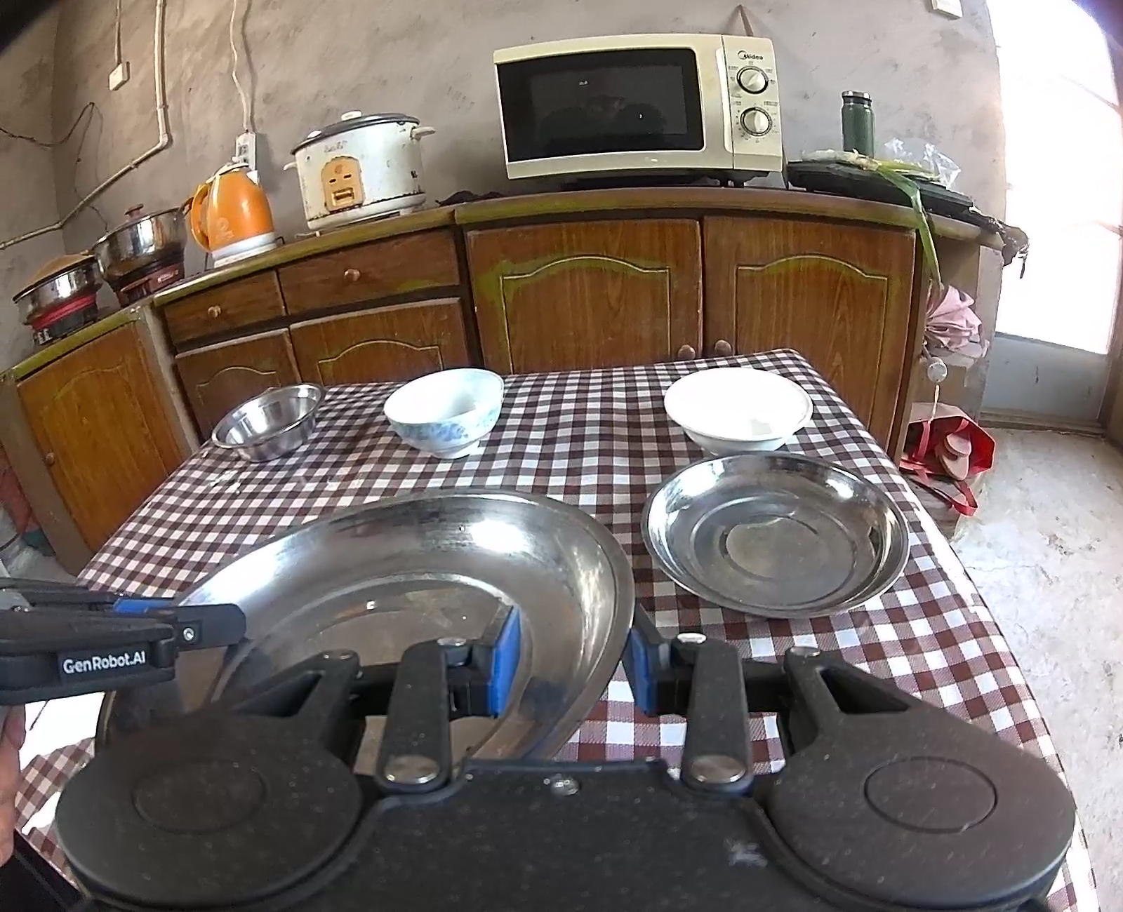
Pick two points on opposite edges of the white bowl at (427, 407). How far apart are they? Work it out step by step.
Physical size ≈ 11.3 cm
Edges: (394, 430), (502, 399)
Size in pixels = √((502 - 394)² + (430 - 399)²) = 112 px
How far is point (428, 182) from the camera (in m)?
1.133
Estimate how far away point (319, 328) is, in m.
0.891
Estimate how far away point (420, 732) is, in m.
0.062
